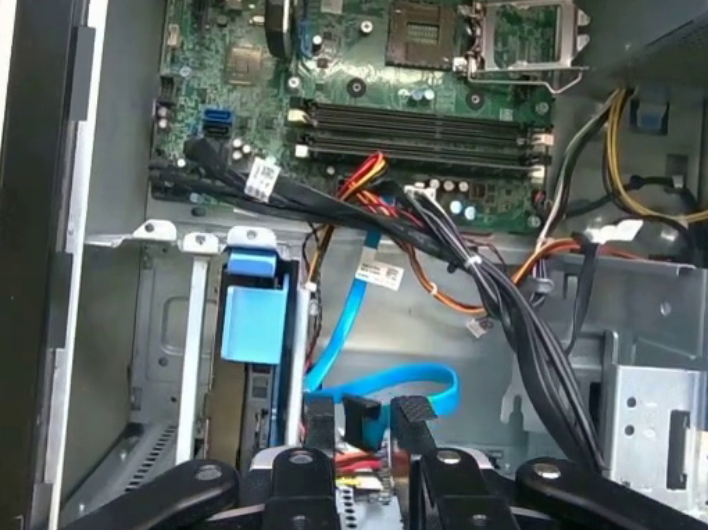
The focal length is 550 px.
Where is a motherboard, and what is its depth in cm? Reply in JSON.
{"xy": [358, 13], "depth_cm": 34.4}
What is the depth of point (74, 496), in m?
0.240
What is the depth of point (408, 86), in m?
0.345
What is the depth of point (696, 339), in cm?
20.7
